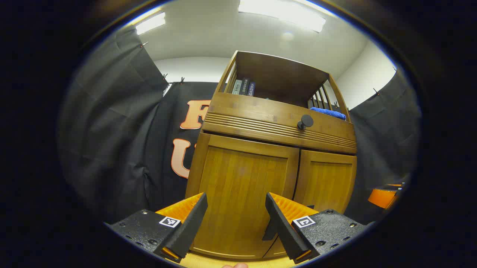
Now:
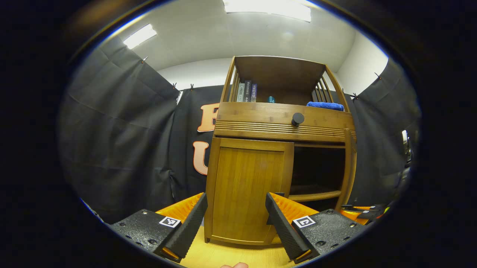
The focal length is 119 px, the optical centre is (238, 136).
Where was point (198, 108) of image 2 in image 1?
[184, 103]
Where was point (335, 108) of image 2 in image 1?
[338, 116]
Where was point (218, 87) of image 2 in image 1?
[210, 84]
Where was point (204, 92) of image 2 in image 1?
[194, 87]
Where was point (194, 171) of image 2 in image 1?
[171, 172]
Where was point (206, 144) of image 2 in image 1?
[188, 143]
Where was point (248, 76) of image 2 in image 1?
[246, 74]
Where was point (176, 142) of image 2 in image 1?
[155, 137]
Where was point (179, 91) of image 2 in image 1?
[168, 83]
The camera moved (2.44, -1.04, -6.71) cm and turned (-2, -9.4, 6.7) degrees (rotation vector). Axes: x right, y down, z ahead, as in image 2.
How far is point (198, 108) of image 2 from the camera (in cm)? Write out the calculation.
Match in image 1: (184, 103)
Lens distortion: too large to triangulate
Estimated depth ≈ 99.7 cm
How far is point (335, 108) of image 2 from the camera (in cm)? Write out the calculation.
Match in image 1: (338, 116)
Lens distortion: too large to triangulate
Estimated depth ≈ 25.7 cm
